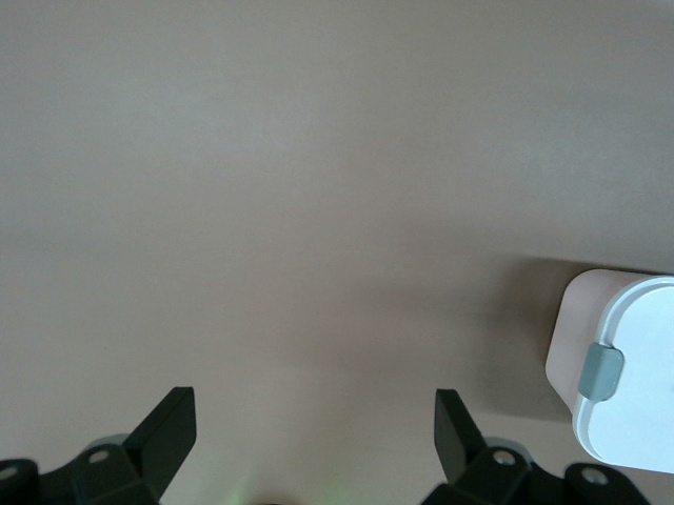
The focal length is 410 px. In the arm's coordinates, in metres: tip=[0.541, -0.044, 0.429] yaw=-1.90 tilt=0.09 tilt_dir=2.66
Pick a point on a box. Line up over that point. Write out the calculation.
Box: pixel (621, 368)
Where the gripper would land: (337, 249)
Gap right in the picture ≈ 0.320 m
Gap up in the picture ≈ -0.117 m
Picture right, in the arm's axes = (cos(yaw), sin(yaw)) = (cos(-1.90), sin(-1.90)) = (-0.323, -0.946)
Picture up, in the arm's axes = (-sin(yaw), cos(yaw)) = (0.946, -0.323)
Move = gap right × picture right + gap up × picture up = 0.320 × (-0.323, -0.946) + (-0.117) × (0.946, -0.323) = (-0.214, -0.265) m
Goal = tip + move = (0.541, -0.044) + (-0.214, -0.265) = (0.327, -0.309) m
Distance to move = √((-0.214)² + (-0.265)²) = 0.341 m
Lined up already (within 0.02 m)? 0.341 ≥ 0.02, so no
